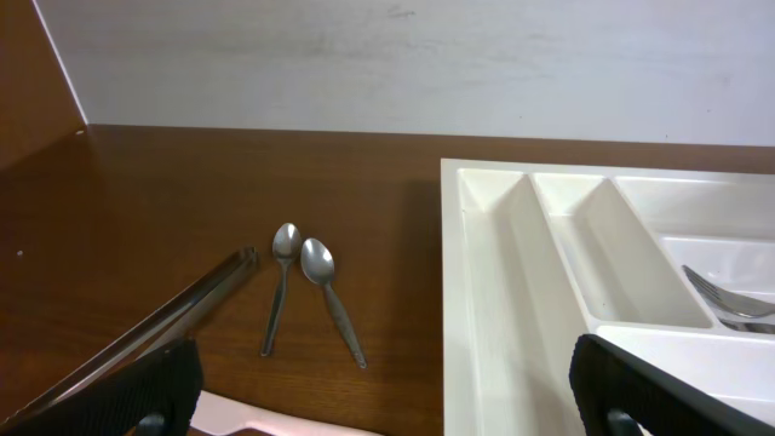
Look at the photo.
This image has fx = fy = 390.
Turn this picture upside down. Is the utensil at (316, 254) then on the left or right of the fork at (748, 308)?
right

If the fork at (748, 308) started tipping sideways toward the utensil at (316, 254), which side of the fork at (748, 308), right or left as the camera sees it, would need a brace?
left

